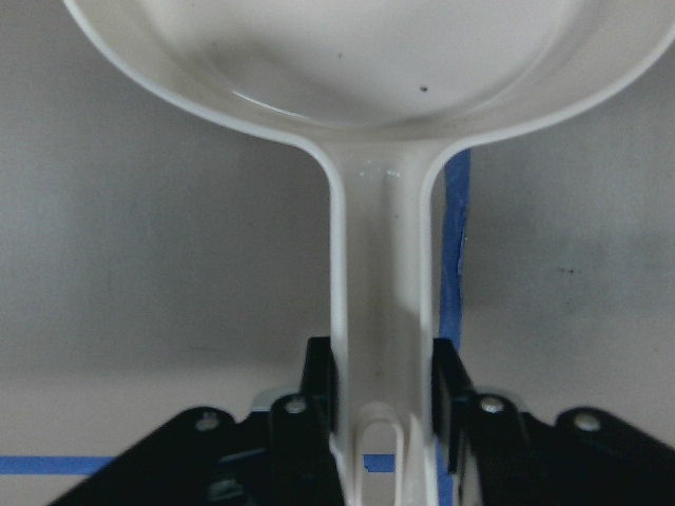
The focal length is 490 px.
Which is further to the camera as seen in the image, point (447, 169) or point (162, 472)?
point (447, 169)

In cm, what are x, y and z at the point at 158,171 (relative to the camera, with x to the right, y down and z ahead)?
(-7.9, -3.5, 21.0)

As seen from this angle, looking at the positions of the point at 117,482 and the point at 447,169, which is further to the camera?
the point at 447,169

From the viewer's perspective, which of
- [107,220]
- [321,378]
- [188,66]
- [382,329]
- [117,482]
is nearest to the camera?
[117,482]

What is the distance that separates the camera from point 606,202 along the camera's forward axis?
0.713 feet

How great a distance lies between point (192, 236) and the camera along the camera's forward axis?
21.2 centimetres

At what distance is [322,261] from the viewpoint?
0.705 feet

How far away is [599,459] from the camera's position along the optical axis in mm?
97

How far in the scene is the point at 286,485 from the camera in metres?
0.08

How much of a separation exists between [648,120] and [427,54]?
0.11 m

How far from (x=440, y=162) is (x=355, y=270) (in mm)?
41

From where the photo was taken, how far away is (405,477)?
144 mm

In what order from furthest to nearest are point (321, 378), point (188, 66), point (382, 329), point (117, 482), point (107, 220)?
point (107, 220), point (188, 66), point (382, 329), point (321, 378), point (117, 482)

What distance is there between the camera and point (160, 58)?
0.17 m

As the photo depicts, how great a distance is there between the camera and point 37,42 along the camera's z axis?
20.3 cm

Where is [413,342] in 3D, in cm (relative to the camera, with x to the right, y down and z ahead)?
(2.1, 2.7, 14.4)

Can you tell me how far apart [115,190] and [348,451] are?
0.485 feet

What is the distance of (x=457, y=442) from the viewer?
12.0 centimetres

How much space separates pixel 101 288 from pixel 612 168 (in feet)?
0.76

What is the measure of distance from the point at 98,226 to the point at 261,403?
0.14 m

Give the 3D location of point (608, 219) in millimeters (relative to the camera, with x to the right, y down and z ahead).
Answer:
(119, -14, 218)

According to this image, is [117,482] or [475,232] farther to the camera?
[475,232]

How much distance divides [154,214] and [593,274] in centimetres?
19.6
